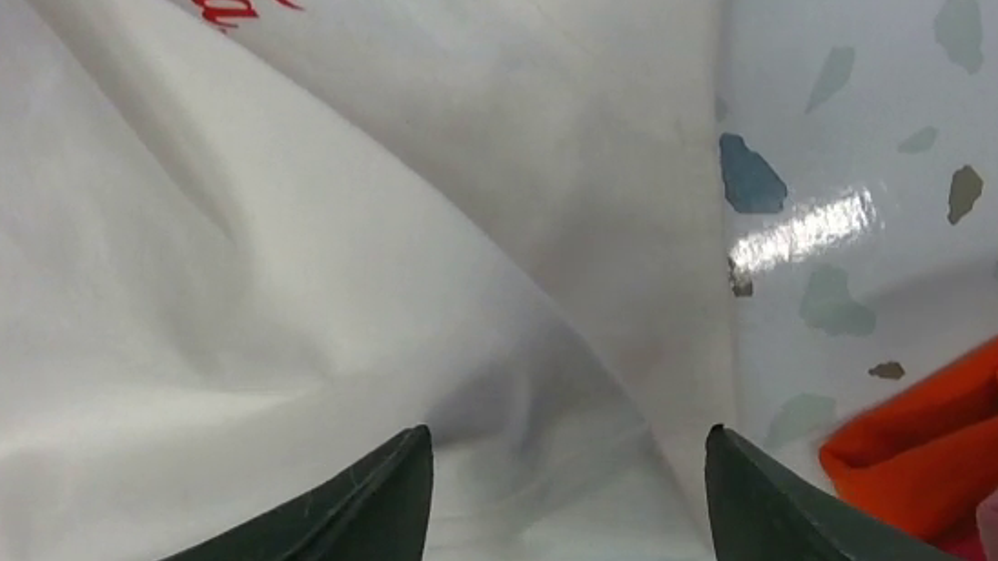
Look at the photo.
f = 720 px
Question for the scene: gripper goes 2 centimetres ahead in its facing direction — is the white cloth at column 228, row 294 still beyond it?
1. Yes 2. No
1

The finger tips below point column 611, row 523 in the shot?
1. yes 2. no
2

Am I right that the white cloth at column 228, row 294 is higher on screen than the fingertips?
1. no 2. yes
2

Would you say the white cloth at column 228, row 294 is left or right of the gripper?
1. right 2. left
2

